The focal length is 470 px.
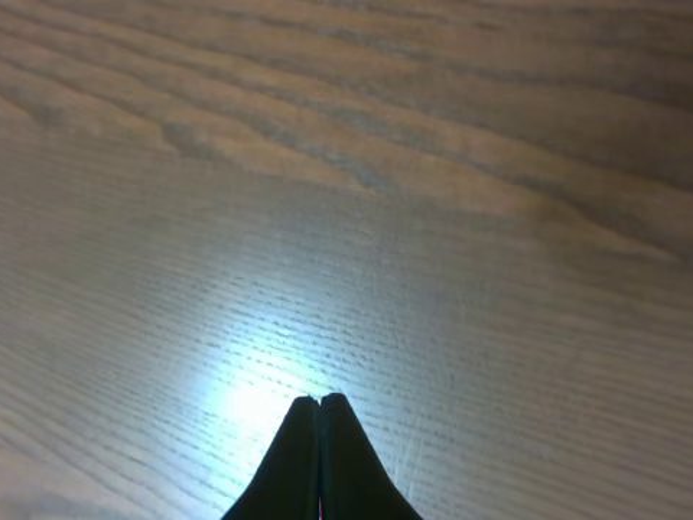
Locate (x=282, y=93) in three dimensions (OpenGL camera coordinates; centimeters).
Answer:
(-2.7, 7.0, -19.5)

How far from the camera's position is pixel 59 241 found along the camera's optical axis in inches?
9.06

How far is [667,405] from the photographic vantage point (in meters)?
0.17

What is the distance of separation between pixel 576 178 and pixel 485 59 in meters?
0.05

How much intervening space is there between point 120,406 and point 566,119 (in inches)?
9.29

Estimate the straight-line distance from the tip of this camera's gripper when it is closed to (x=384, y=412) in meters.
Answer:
0.11

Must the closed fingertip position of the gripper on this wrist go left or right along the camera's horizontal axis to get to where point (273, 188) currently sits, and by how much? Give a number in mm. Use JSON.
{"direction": "left", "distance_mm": 24}

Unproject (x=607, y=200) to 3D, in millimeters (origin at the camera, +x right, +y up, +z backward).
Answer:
(91, 21, -170)

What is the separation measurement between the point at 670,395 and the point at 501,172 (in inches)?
3.82

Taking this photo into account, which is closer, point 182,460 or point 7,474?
point 182,460

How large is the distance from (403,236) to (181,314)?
11.0cm

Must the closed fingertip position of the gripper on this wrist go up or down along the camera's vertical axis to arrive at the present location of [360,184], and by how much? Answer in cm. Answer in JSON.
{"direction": "up", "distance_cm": 6.5}

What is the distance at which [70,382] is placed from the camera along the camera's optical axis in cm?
23.6

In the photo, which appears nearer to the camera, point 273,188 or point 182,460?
point 273,188

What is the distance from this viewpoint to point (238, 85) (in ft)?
0.66

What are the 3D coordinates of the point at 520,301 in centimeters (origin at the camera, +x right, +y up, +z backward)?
(6.5, -1.5, -18.0)

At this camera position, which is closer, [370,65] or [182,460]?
[370,65]

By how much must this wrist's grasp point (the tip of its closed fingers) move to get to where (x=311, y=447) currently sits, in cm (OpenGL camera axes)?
(0.2, 0.6, 2.3)

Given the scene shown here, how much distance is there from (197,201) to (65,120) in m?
0.09

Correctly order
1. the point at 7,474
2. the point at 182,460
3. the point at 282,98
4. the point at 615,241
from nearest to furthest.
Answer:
the point at 615,241 < the point at 282,98 < the point at 182,460 < the point at 7,474

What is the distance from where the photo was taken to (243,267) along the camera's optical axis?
20.6 cm

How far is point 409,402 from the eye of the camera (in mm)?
193

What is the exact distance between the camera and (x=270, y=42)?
0.20 metres

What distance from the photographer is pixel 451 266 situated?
0.18 meters

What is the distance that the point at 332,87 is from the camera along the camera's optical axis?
0.19m

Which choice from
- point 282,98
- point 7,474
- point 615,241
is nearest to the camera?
point 615,241

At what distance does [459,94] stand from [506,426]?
128 mm
